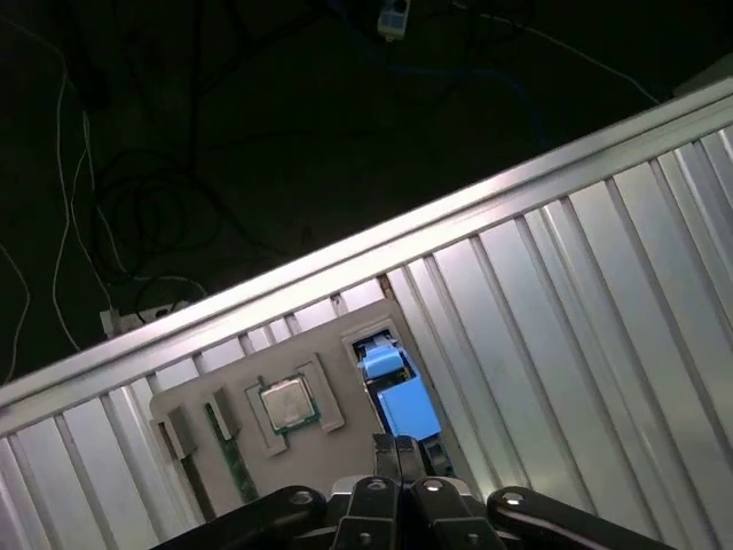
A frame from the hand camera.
If I'm looking through this camera, how far away is the ribbed aluminium table at 573,288? I need it in inches. Digits only.
14.2
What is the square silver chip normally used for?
It is a processor, which carries out a computer's calculations and instructions.
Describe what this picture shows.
A black gripper is over a grey tray holding a silver chip, thin green boards and a blue part, on a ribbed metal table with loose cables on the dark floor beyond.
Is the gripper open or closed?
The gripper looks closed, with its fingertips together.
